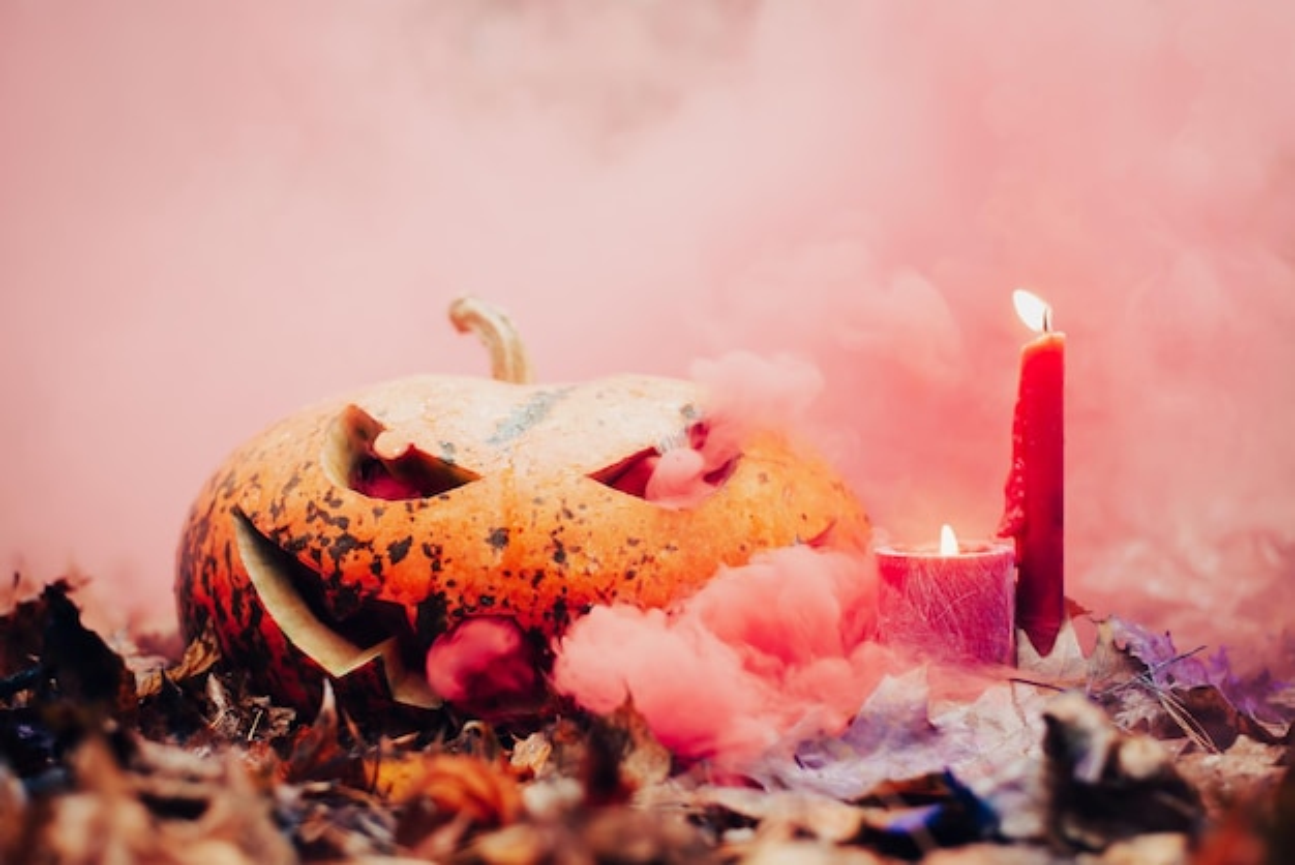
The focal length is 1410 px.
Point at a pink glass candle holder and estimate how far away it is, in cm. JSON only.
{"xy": [950, 601], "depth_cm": 57.5}
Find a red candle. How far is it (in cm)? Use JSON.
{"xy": [1037, 479], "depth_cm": 60.8}
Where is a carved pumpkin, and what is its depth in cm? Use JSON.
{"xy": [474, 518], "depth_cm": 59.1}
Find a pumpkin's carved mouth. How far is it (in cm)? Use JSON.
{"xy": [329, 630], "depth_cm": 61.7}
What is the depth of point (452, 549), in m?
0.589
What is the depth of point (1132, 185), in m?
0.804
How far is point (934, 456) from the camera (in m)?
0.839
